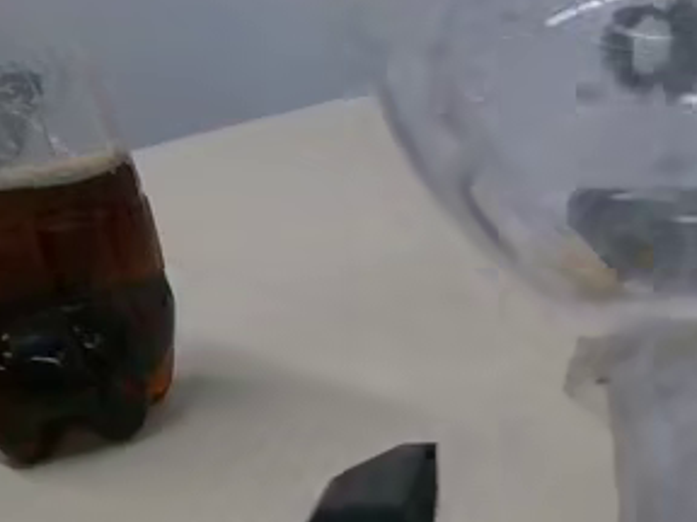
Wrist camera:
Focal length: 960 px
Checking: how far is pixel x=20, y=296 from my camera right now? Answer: About 29.5 centimeters from the camera.
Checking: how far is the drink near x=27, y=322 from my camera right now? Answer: About 29.6 centimeters from the camera.
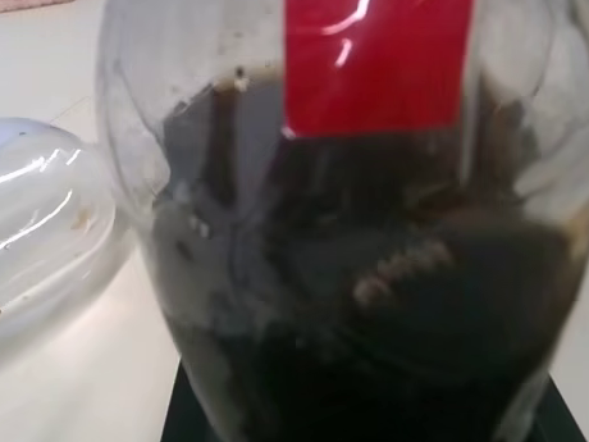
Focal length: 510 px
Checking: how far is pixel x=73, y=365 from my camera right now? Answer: About 17.4 centimeters from the camera.
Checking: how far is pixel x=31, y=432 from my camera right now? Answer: About 15.6 centimeters from the camera.
